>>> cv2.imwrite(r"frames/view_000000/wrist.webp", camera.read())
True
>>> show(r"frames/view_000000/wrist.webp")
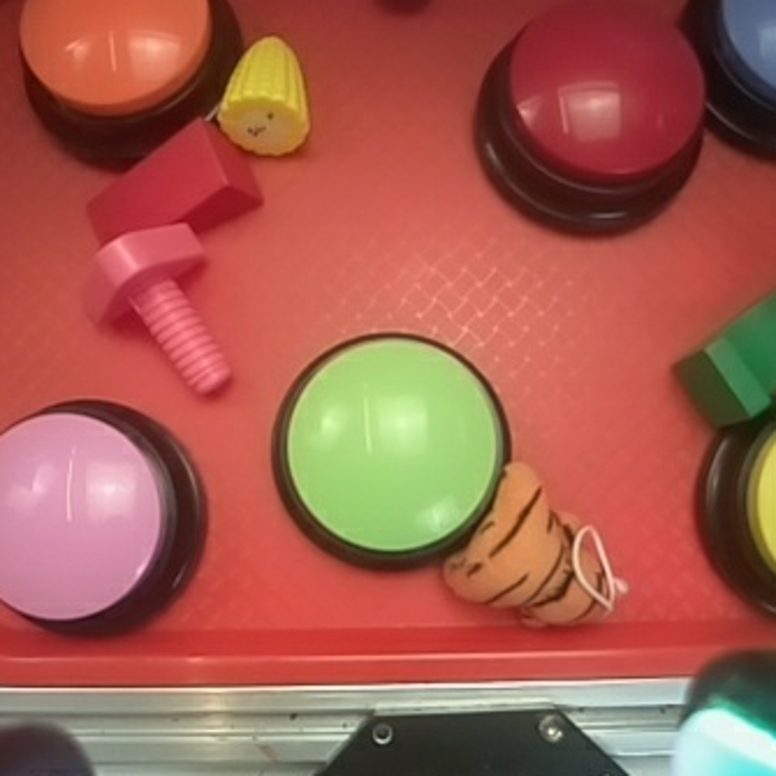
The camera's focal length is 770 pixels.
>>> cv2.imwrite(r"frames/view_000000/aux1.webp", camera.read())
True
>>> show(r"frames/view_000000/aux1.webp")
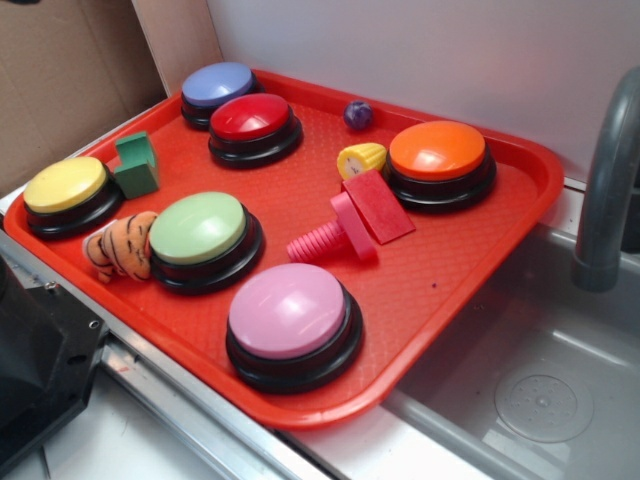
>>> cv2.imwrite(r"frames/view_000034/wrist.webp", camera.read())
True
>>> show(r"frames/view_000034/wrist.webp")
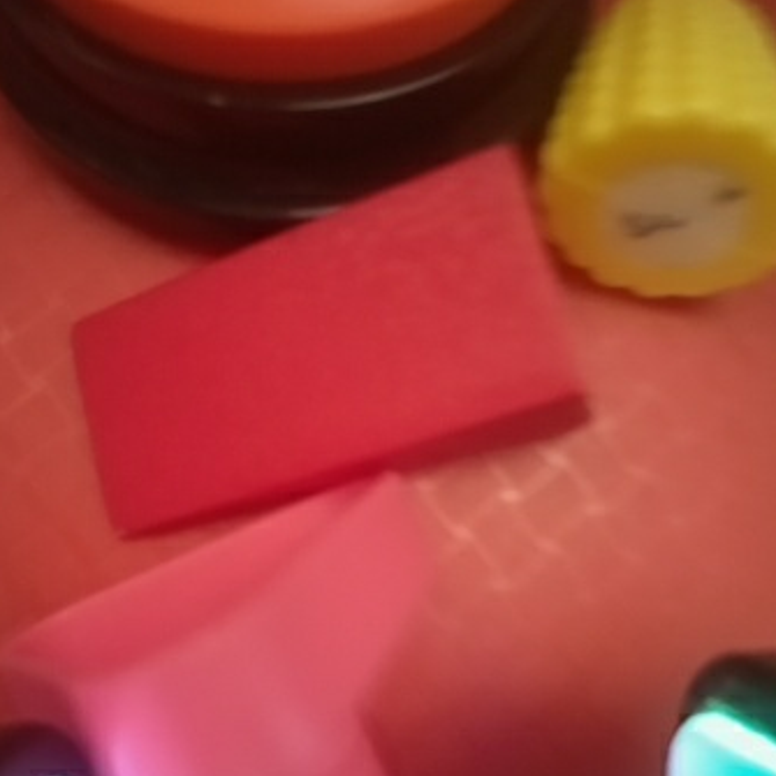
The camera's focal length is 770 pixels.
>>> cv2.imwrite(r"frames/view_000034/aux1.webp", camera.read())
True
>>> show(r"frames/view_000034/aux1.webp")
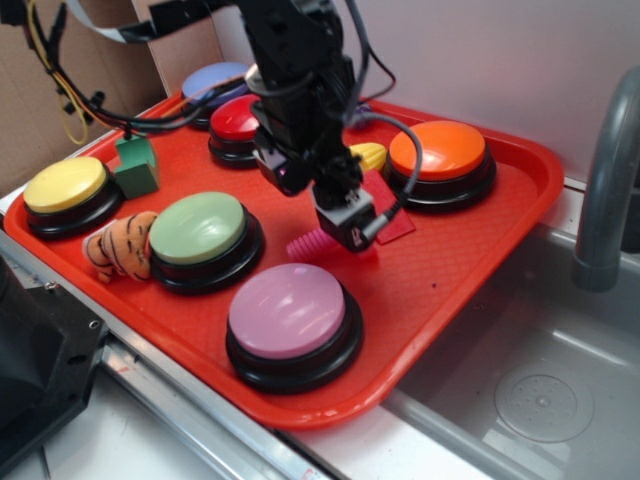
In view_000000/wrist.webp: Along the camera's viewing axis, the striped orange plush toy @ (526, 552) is 10in out.
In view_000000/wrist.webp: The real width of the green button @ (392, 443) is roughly 3in.
